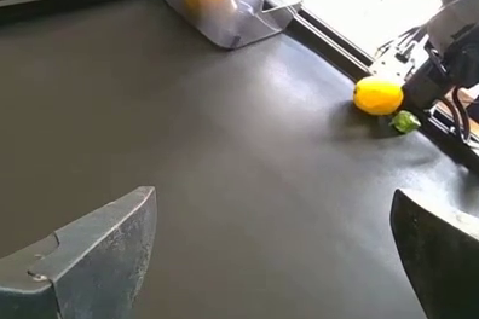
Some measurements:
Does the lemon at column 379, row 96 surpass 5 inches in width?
no
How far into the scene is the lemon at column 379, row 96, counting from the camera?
approximately 20.5 inches
